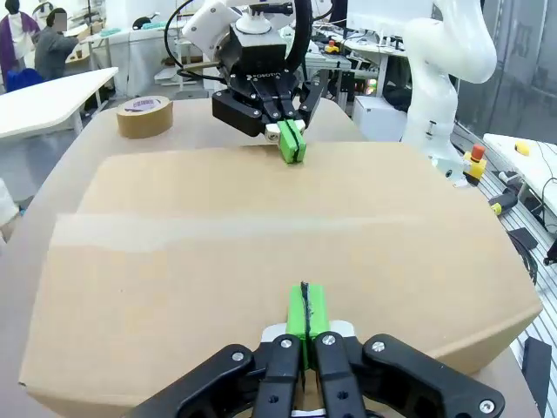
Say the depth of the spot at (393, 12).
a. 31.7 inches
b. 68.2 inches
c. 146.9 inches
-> b.
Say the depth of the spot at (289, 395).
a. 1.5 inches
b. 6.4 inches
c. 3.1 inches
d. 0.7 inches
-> c.
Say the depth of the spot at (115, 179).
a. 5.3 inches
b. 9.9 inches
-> b.
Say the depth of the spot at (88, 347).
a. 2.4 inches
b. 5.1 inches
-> b.
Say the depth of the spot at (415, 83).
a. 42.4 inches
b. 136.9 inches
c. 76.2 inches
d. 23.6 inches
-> d.
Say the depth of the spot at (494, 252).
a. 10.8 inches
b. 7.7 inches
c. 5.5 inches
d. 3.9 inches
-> b.
